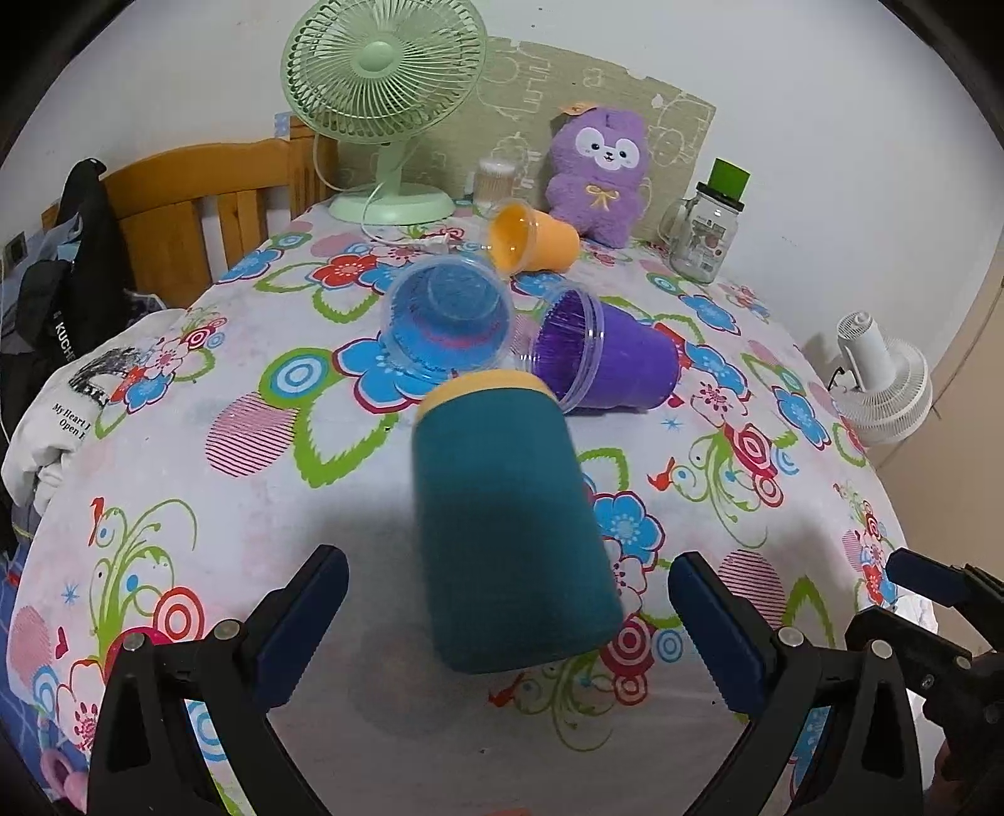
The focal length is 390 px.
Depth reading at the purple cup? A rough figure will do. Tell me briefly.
18 cm.
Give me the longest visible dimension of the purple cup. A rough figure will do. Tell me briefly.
It's about 9 cm long.
